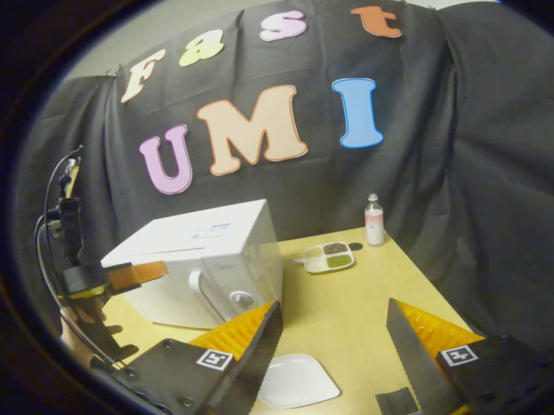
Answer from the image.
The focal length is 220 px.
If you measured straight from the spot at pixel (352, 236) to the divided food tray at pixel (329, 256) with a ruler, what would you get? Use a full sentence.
Between the spot at pixel (352, 236) and the divided food tray at pixel (329, 256), the distance is 0.170 metres.
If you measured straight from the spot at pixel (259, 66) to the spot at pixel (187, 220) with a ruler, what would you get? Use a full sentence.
Between the spot at pixel (259, 66) and the spot at pixel (187, 220), the distance is 0.657 metres.
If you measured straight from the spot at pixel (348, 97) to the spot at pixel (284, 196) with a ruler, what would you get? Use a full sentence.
Between the spot at pixel (348, 97) and the spot at pixel (284, 196), the distance is 0.478 metres.
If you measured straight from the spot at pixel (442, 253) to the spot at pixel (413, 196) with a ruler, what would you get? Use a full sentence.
Between the spot at pixel (442, 253) and the spot at pixel (413, 196), the distance is 0.358 metres.
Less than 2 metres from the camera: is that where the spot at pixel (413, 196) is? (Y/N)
Y.
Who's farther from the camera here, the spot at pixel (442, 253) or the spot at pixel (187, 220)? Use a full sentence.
Looking at the spot at pixel (442, 253) and the spot at pixel (187, 220), the one further back is the spot at pixel (442, 253).
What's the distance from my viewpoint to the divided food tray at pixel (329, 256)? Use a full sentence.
By my estimate, the divided food tray at pixel (329, 256) is 0.646 metres from the camera.
